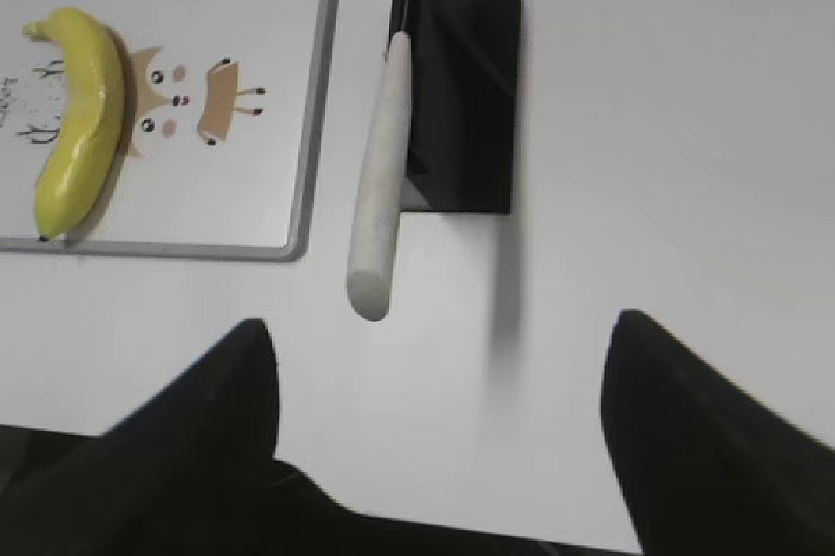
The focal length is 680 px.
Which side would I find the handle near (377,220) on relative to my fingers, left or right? Left.
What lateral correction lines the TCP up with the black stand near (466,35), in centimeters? 1.9 centimeters to the right.
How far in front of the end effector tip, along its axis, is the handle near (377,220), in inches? 6.3 inches.
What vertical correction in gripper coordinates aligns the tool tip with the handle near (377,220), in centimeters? 4.1 centimeters down.
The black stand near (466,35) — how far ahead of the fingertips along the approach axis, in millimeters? 289 millimeters.
